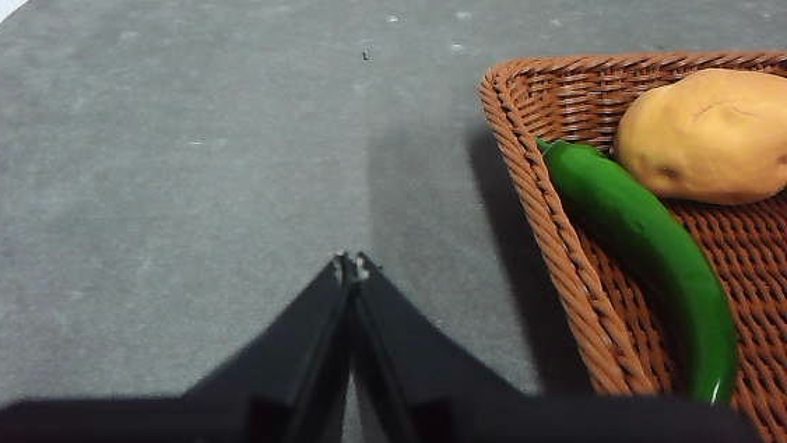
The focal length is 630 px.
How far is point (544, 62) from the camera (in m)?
0.35
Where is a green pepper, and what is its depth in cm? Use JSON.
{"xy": [605, 200], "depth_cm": 28.3}
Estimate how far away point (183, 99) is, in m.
0.46
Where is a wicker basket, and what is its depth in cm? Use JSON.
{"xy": [550, 97], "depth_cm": 35.2}
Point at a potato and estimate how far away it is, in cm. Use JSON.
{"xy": [701, 137], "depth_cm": 28.7}
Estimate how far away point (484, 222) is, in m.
0.33
